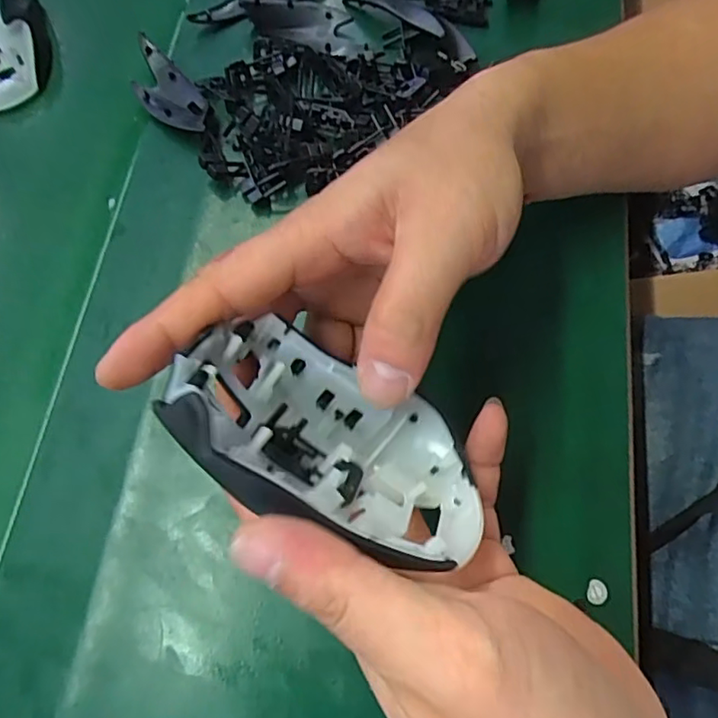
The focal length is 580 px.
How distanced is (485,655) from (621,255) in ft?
0.85

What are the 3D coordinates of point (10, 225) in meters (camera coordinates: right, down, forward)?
(-0.211, -0.081, 0.352)

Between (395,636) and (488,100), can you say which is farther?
(488,100)

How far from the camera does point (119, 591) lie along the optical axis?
0.27 metres

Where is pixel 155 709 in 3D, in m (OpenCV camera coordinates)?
(-0.089, 0.154, 0.256)

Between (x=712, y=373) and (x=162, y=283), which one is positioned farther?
(x=712, y=373)

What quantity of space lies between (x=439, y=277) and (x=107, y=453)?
0.645 ft

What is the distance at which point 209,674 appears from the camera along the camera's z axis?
0.861 ft

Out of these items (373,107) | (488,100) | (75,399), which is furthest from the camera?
(373,107)

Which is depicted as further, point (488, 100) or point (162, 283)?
point (162, 283)

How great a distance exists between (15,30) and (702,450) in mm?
515

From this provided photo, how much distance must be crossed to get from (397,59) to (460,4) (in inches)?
2.92

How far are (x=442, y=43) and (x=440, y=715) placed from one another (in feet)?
1.17

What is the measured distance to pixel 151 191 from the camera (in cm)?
35.1

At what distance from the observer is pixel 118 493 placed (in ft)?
0.95

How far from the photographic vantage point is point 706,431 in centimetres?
37.2

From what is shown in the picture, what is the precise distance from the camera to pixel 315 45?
38.3 centimetres

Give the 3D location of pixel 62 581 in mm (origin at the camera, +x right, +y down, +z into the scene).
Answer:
(-139, 105, 274)

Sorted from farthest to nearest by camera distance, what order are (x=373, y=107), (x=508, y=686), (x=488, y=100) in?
1. (x=373, y=107)
2. (x=488, y=100)
3. (x=508, y=686)

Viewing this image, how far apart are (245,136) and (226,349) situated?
0.654ft

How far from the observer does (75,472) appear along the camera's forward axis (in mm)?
291

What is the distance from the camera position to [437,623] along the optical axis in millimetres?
148

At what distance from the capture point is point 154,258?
1.090 feet
